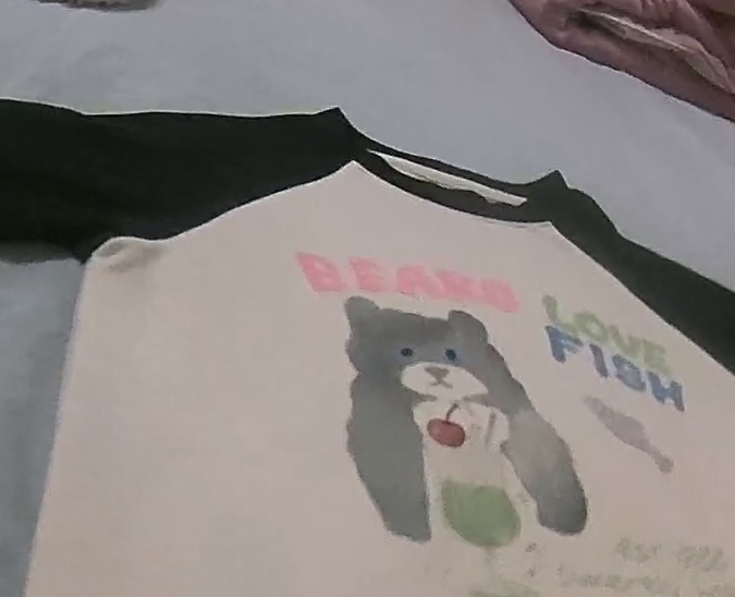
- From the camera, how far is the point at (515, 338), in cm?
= 36.0
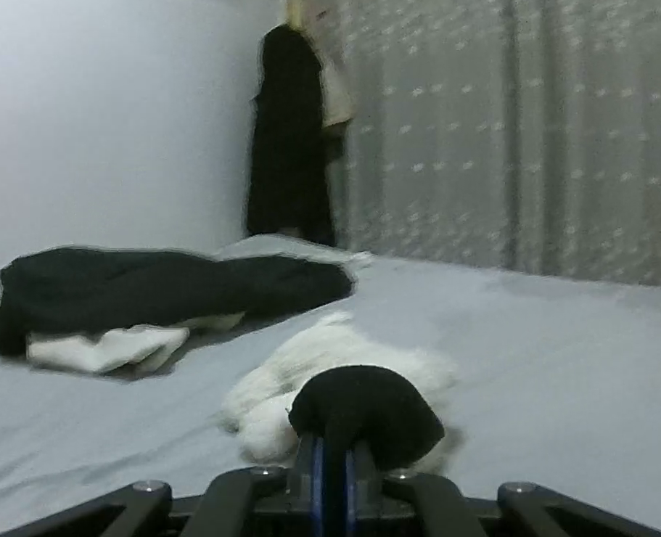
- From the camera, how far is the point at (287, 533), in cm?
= 9.3
